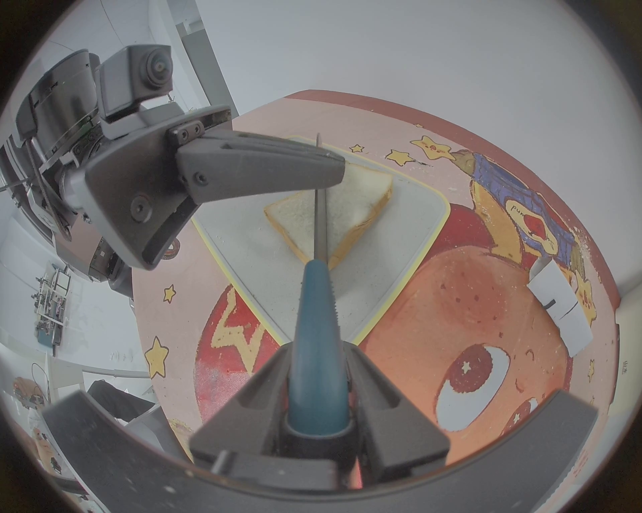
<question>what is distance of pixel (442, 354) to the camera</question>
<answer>0.095 metres</answer>
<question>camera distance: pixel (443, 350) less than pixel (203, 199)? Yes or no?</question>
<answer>no</answer>
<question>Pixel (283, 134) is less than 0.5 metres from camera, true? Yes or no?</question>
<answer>yes</answer>
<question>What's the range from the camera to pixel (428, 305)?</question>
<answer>0.112 metres</answer>
